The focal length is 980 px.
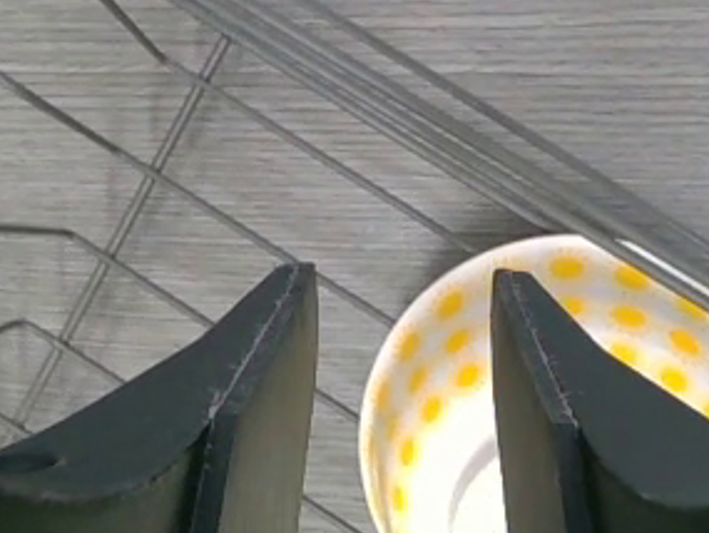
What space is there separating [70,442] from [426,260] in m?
0.219

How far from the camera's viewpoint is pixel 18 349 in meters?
0.329

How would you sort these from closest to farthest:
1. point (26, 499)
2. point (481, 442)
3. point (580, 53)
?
1. point (26, 499)
2. point (481, 442)
3. point (580, 53)

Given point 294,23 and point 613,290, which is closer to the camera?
point 613,290

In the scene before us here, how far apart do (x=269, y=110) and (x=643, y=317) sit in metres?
0.131

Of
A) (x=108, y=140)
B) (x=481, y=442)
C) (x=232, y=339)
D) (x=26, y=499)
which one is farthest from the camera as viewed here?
(x=108, y=140)

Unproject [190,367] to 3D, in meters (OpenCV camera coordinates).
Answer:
(-0.017, 0.010, 0.102)

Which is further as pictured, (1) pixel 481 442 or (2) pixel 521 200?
(2) pixel 521 200

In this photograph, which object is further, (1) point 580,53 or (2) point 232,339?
(1) point 580,53

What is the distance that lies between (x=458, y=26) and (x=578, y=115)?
4.4cm

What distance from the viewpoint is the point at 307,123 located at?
0.297 metres

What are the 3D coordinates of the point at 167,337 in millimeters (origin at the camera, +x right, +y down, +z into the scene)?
(-59, 22, 317)

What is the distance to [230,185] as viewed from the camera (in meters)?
0.305

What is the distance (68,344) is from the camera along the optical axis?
12.76 inches

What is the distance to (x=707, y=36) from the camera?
0.881ft

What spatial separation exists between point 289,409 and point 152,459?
4.1 cm

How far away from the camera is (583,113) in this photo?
0.916 feet

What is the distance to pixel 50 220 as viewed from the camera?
12.56 inches

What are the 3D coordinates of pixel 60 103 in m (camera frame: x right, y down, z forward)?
(-0.093, -0.052, 0.312)

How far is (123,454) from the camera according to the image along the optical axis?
78 mm

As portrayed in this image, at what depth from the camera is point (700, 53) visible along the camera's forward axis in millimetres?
270

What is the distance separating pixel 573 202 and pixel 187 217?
119mm
